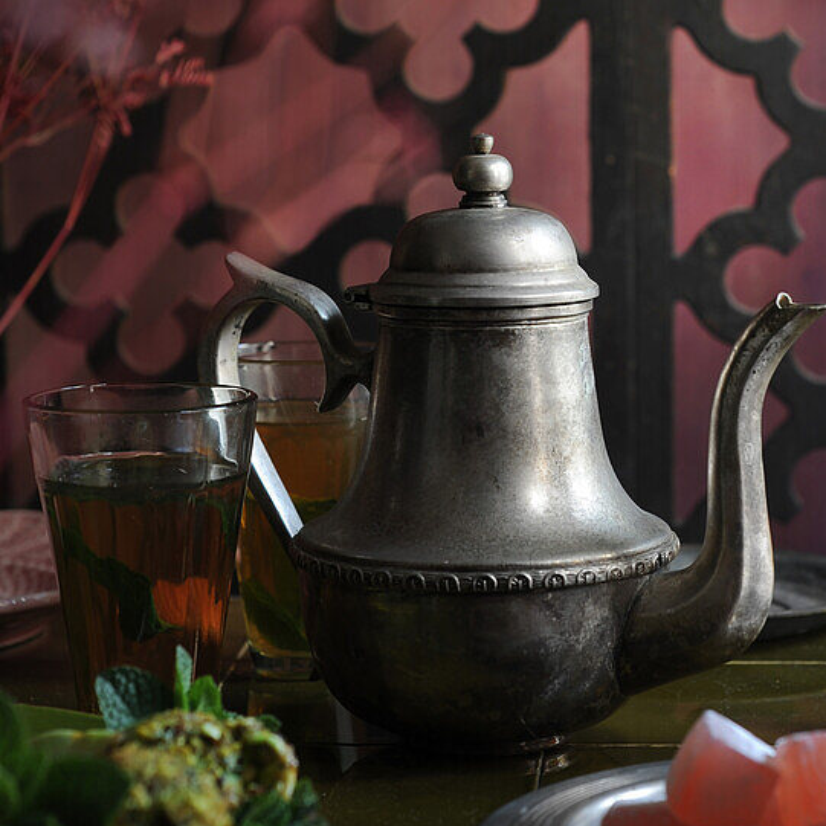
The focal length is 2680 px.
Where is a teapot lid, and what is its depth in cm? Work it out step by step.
Location: (481, 249)
Opposite edges: (347, 290), (571, 243)
Apparent size = sqrt((571 - 347)^2 + (290 - 243)^2) = 229 px
Physical size: about 7.0 cm
Distance = focal length * physical size / apparent size = 2680 * 7.0 / 229 = 81.9 cm
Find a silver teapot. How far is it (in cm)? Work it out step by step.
Location: (503, 489)
Opposite edges: (397, 241), (603, 715)
Apparent size = sqrt((603 - 397)^2 + (715 - 241)^2) = 517 px
Physical size: about 15.6 cm
Distance = focal length * physical size / apparent size = 2680 * 15.6 / 517 = 80.9 cm
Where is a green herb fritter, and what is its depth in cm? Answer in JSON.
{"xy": [190, 799], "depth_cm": 66.8}
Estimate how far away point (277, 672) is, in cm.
92.7
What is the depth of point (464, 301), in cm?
80.8
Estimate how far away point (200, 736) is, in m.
0.699
